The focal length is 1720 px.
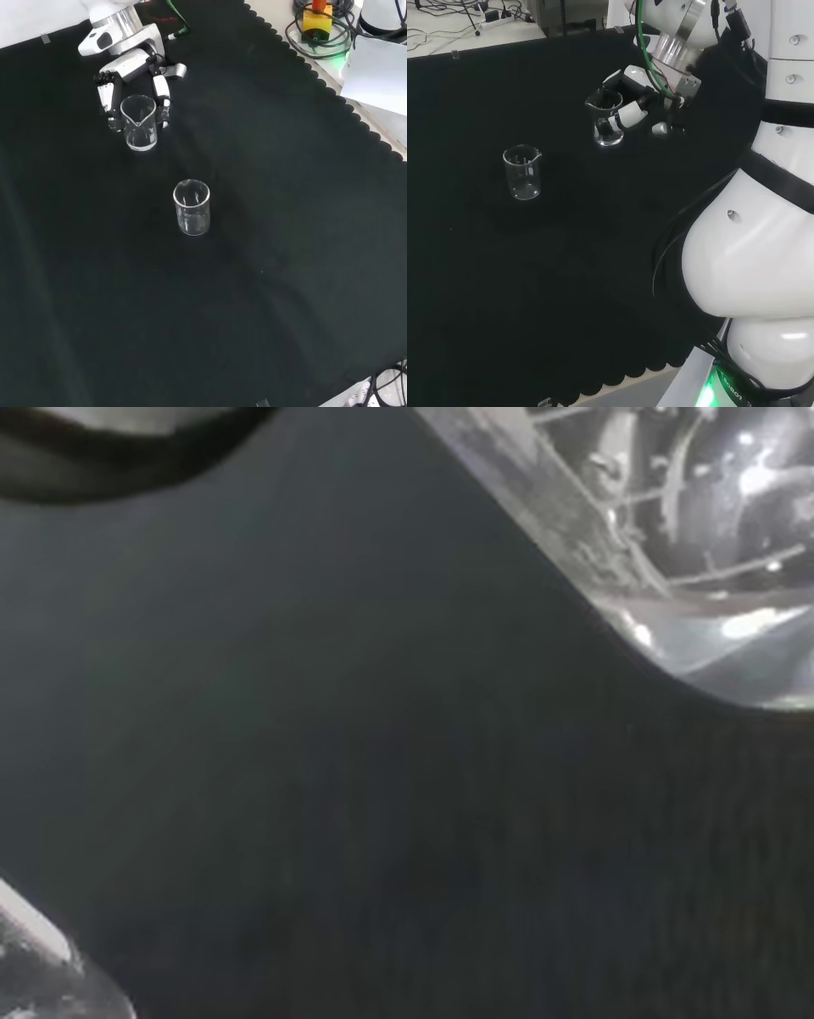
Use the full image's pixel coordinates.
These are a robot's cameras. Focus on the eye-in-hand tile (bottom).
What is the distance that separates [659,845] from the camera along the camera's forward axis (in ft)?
0.821

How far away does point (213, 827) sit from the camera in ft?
1.062

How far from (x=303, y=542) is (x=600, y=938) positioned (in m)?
0.167

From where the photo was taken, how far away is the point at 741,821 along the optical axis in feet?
0.799

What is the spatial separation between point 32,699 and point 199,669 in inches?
2.29

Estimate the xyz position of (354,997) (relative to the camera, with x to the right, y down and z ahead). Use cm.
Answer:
(-0.8, 4.4, 26.6)

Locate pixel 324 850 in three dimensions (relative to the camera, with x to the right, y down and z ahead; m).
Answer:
(-0.014, 0.024, 0.298)

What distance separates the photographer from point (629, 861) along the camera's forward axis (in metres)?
0.251

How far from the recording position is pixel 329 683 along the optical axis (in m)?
0.337

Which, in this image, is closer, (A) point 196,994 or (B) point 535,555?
(A) point 196,994

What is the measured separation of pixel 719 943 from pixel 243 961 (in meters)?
0.091

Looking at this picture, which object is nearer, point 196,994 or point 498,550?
point 196,994

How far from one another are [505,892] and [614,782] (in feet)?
0.079

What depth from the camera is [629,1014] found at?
23.0 centimetres

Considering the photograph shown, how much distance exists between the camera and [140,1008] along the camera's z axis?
11.67 inches

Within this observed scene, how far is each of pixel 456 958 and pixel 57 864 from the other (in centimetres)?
11.8

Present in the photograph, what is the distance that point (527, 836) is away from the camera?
26.9 cm

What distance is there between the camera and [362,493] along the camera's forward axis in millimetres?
387

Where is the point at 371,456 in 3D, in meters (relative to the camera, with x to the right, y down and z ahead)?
(-0.008, -0.059, 0.398)

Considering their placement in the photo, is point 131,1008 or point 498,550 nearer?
point 131,1008

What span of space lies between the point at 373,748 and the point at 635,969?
89 mm

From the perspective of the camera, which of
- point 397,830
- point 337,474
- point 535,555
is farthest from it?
point 337,474

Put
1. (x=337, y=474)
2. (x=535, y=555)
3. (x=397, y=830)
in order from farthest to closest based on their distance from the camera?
(x=337, y=474) → (x=535, y=555) → (x=397, y=830)
